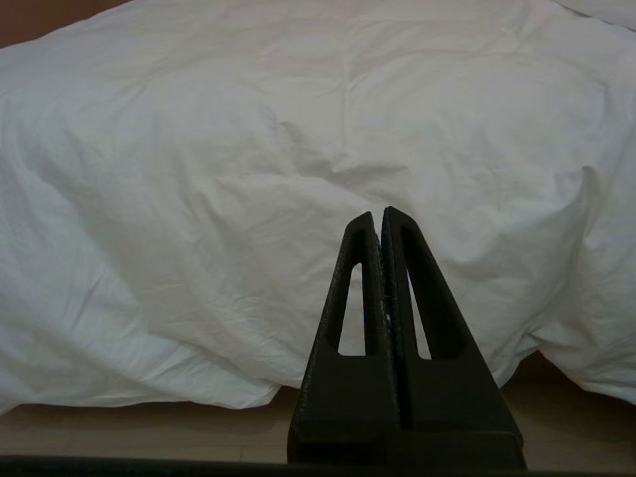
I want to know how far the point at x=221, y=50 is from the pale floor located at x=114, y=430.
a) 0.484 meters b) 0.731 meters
b) 0.731 meters
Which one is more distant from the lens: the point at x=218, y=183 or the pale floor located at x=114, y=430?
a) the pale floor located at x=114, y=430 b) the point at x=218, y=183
a) the pale floor located at x=114, y=430
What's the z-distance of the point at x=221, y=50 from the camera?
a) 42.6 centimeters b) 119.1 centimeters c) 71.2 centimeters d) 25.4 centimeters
c) 71.2 centimeters
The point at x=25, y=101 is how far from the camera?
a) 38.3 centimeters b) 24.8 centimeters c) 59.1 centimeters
c) 59.1 centimeters
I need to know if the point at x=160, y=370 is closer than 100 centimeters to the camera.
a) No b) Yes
b) Yes
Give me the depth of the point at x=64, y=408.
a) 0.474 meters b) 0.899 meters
b) 0.899 meters
